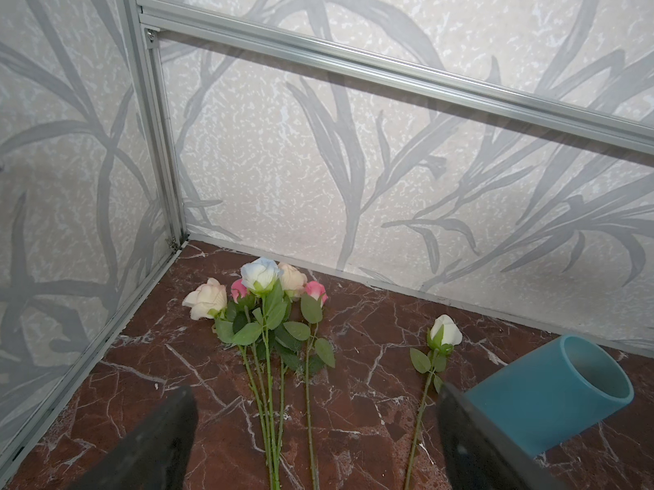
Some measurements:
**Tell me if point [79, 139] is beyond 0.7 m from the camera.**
Nope

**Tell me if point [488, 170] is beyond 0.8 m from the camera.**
Nope

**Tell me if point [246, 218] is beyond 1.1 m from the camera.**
Nope

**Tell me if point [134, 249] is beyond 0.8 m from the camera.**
Nope

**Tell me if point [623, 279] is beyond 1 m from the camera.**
Nope

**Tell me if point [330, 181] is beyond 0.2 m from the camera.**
Yep

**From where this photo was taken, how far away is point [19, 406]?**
0.359 m

